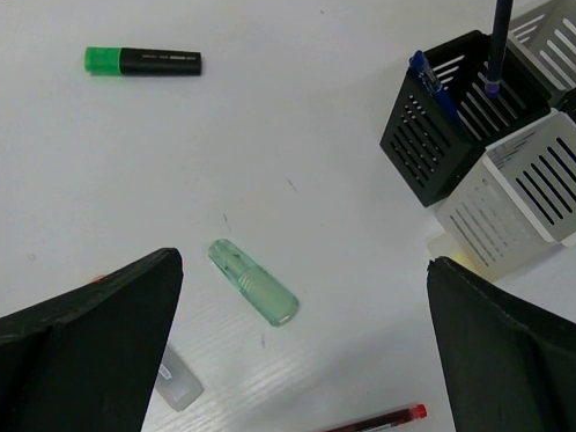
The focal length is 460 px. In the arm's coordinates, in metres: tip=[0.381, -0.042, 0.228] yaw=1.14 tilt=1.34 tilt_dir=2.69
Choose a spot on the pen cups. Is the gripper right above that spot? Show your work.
Pen cups: pixel (529, 182)
Spot straight below the gripper: (292, 359)
Gap right in the picture ≈ 0.195 m
Gap up in the picture ≈ 0.143 m
Picture right, in the arm's axes = (cos(yaw), sin(yaw)) = (cos(1.14), sin(1.14)) = (0.418, 0.909)
Picture up, in the arm's axes = (-sin(yaw), cos(yaw)) = (-0.909, 0.418)
Move = gap right × picture right + gap up × picture up = 0.195 × (0.418, 0.909) + 0.143 × (-0.909, 0.418) = (-0.048, 0.237) m
Goal = tip + move = (0.381, -0.042) + (-0.048, 0.237) = (0.333, 0.195) m
Distance to move = √((-0.048)² + 0.237²) = 0.242 m
Lined up (within 0.02 m)? 0.242 ≥ 0.02, so no
